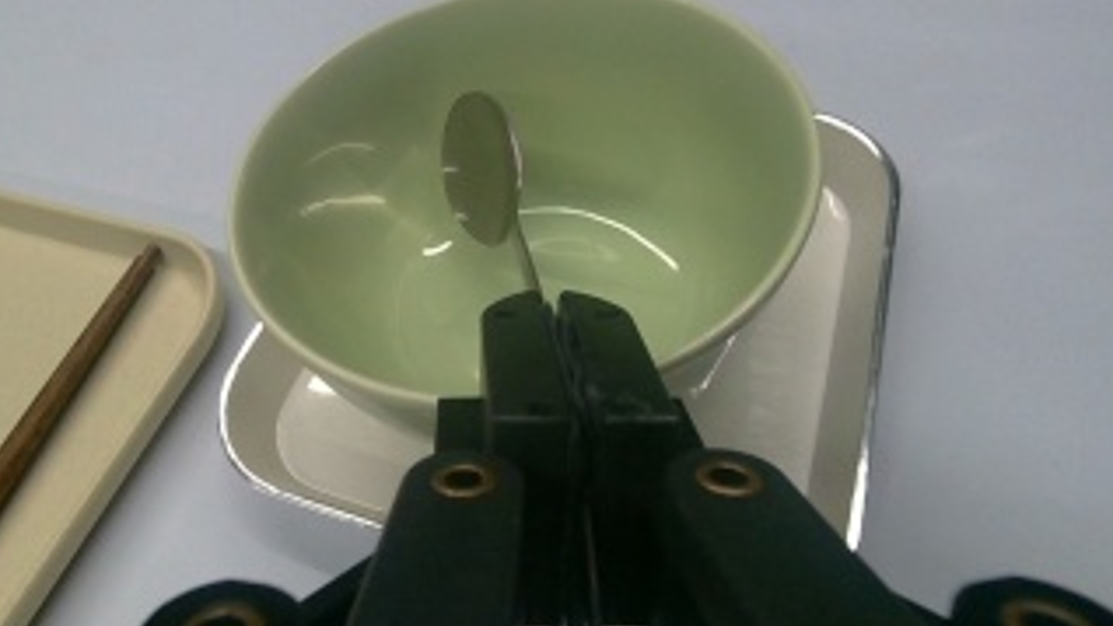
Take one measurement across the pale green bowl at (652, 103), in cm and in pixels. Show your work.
Physical size: about 11.7 cm
Edge pixels: (232, 243), (812, 148)
Size in the image = sqrt((812 - 232)^2 + (243 - 148)^2) = 588 px
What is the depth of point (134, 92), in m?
0.314
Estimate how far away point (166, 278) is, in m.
0.242
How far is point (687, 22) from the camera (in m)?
0.175
